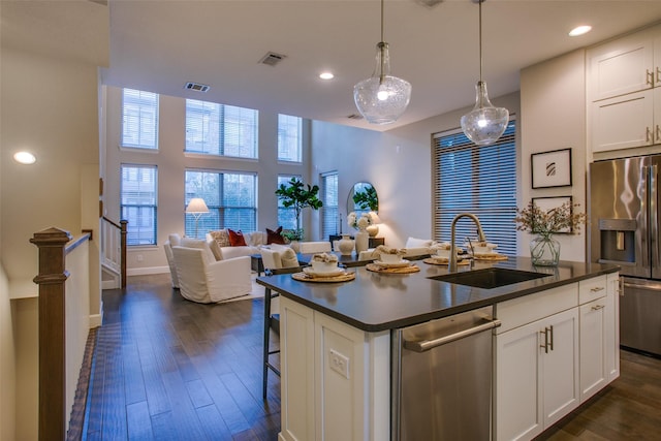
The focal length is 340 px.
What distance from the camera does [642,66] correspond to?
299cm

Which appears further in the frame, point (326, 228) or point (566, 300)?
point (326, 228)

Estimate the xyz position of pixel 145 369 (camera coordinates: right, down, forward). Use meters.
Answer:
(-1.51, 1.21, 2.77)

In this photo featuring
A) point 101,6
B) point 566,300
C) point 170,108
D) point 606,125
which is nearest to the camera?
point 566,300

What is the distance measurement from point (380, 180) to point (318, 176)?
278cm

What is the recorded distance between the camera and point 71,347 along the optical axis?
206cm

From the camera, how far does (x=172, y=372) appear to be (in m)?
2.71

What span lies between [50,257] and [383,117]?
2.11 m

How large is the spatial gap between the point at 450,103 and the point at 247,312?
4.13 m

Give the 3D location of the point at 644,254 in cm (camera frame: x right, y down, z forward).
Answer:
(273, 30, 296)

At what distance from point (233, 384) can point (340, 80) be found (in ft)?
11.3

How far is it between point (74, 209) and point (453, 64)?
4.42 m

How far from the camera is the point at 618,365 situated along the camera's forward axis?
238 centimetres

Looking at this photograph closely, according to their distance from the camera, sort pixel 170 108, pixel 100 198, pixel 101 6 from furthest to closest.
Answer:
pixel 170 108 > pixel 100 198 > pixel 101 6

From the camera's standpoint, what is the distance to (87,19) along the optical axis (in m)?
2.58

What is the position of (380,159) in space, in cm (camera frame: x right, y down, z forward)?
(102, -124, 693)

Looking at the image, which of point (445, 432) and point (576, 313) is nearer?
point (445, 432)

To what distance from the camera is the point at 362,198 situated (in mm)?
7250

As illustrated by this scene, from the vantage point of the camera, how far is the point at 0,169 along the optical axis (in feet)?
11.1

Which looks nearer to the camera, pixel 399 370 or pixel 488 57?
pixel 399 370

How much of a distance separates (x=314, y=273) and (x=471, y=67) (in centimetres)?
325

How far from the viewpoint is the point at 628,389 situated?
7.86 feet

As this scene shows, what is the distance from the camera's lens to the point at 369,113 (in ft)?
8.13
